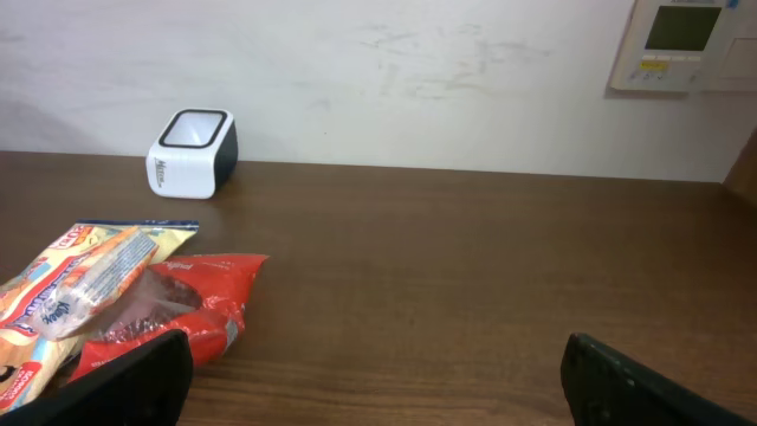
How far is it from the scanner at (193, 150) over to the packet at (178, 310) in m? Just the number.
0.279

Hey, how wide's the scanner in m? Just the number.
0.119

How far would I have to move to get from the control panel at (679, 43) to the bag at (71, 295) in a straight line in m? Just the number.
0.781

